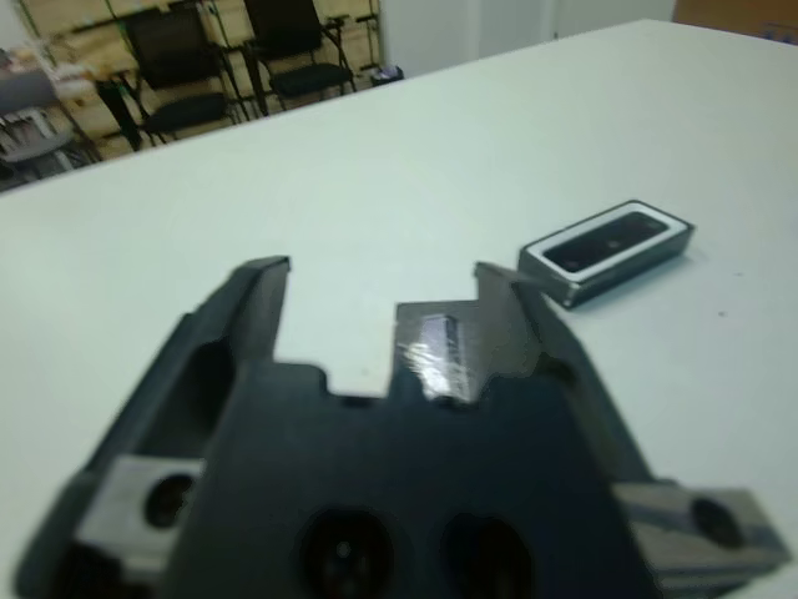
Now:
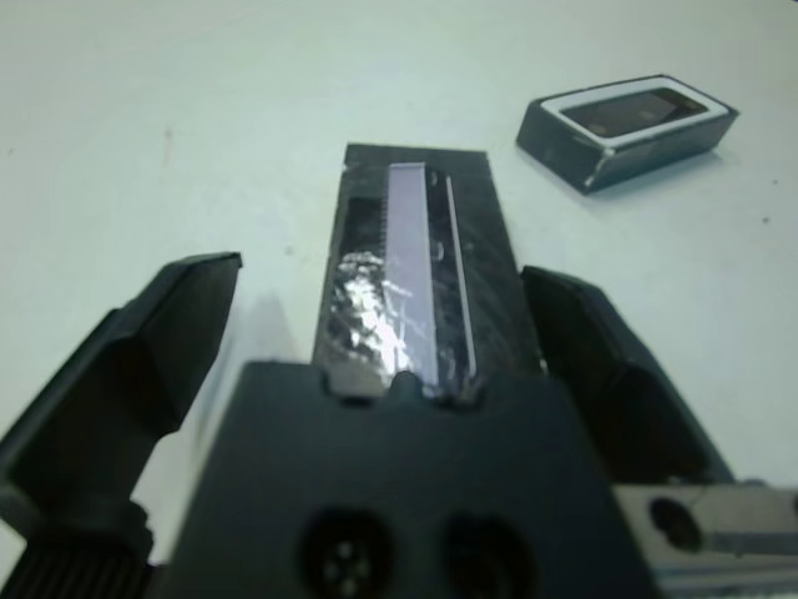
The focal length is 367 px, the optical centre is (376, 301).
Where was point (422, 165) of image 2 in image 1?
[443, 316]
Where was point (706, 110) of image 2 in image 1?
[667, 229]
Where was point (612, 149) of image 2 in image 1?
[577, 283]
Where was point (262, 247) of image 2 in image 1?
[349, 372]
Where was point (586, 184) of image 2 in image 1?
[566, 304]
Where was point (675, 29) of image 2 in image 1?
[668, 126]
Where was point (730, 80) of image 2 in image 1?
[715, 174]
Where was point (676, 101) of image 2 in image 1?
[642, 224]
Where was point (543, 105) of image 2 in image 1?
[528, 250]
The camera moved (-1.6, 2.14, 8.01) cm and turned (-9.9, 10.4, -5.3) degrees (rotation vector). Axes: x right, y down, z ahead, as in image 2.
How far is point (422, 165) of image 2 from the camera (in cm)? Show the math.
Match in image 1: (443, 316)
Lens distortion: small
With the camera's turn undone = (443, 316) rotated by (9.9, -10.4, 5.3) degrees = (377, 256)
Shift in y = 256 - 165 = 91 px
Pixels from centre = 256 - 301 = -45 px
Depth = (focal length * move down - pixels from centre * move ahead) / shift = (367 * 2.14 - (-45) * 8.01) / 91 = (785.38 - (-360.45)) / 91 = 1145.83 / 91 = 12.6 cm
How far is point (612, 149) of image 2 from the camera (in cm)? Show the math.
Match in image 1: (577, 283)
Lens distortion: small
With the camera's turn undone = (577, 283) rotated by (9.9, -10.4, 5.3) degrees = (504, 237)
Shift in x = 504 - 612 = -108 px
Pixels from centre = 504 - 376 = 128 px
Depth = (focal length * move right - pixels from centre * move ahead) / shift = (367 * (-1.6) - 128 * 8.01) / (-108) = (-587.2 - 1025.28) / (-108) = -1612.48 / (-108) = 14.9 cm
